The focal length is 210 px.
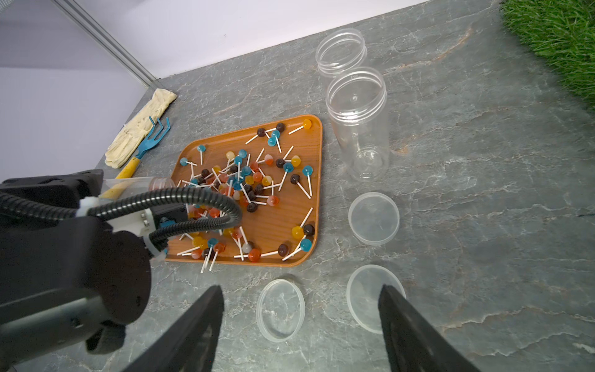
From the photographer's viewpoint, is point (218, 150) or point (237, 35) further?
point (237, 35)

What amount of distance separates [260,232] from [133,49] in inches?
30.80

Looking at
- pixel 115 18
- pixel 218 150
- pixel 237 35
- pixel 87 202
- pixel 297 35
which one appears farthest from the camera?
pixel 115 18

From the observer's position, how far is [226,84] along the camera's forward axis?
52.4 cm

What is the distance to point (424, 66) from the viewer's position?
317 millimetres

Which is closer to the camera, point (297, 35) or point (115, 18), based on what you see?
point (297, 35)

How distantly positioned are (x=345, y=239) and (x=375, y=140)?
4.37 inches

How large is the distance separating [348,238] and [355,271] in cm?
3.7

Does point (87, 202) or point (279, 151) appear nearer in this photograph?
point (87, 202)

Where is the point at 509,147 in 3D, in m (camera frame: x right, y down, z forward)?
(0.228, -0.033, 0.225)

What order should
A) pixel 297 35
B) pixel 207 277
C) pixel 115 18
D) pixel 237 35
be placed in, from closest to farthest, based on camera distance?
pixel 207 277 → pixel 297 35 → pixel 237 35 → pixel 115 18

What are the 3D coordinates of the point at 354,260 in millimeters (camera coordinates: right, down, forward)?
(62, 83, 233)

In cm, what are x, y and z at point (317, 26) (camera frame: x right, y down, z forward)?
(4.2, -32.5, 47.0)

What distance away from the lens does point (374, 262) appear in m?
0.23

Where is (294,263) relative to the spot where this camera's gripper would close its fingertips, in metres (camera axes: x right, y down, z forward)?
(-0.006, 0.038, 0.145)

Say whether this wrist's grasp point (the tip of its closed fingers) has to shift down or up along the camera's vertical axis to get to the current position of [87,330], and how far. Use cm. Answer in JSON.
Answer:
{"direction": "down", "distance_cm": 2.4}

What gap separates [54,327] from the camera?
0.10 m

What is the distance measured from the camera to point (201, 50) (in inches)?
24.30

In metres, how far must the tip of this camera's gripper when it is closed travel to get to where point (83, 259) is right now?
0.12

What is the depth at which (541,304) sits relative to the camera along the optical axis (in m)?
0.17

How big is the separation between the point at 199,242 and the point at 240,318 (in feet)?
0.40

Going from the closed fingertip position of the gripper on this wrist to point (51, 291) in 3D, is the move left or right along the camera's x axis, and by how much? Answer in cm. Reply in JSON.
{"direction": "left", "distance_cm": 11.8}

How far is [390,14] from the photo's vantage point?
405 mm

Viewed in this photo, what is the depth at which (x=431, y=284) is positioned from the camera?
198mm

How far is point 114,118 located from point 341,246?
820 mm

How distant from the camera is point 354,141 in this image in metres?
0.20

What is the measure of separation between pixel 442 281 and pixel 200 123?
0.51 metres
